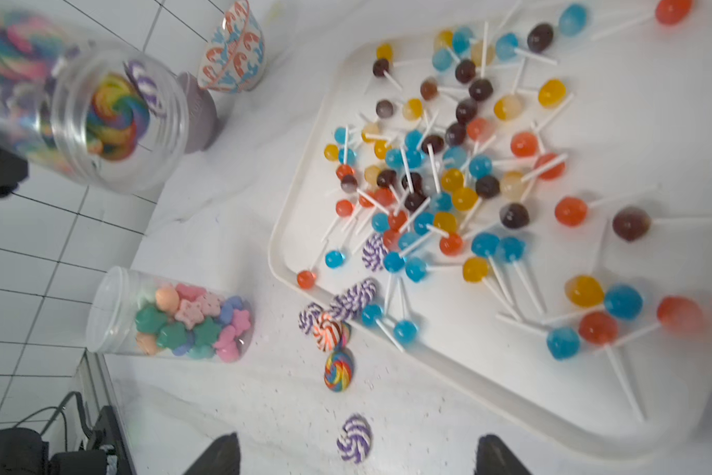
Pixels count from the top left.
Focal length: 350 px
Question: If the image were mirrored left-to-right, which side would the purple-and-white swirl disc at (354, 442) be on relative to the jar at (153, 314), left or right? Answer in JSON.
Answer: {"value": "left"}

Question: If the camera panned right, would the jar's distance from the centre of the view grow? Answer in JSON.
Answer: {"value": "yes"}

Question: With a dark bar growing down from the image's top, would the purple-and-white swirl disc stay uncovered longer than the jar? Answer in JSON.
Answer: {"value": "yes"}

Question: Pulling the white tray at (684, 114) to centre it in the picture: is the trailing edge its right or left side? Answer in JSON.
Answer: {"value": "right"}

